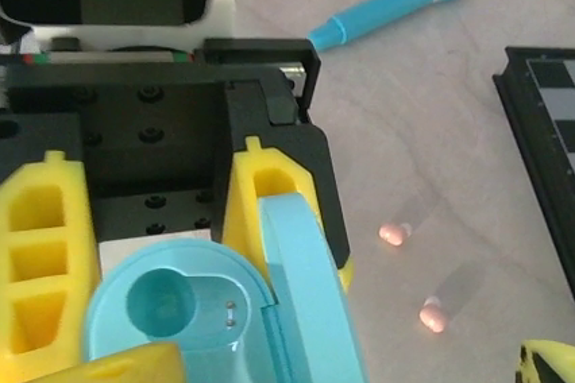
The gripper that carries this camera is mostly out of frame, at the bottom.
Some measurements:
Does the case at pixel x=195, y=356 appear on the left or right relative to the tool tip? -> left
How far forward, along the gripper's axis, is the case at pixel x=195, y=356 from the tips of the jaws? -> approximately 11 mm
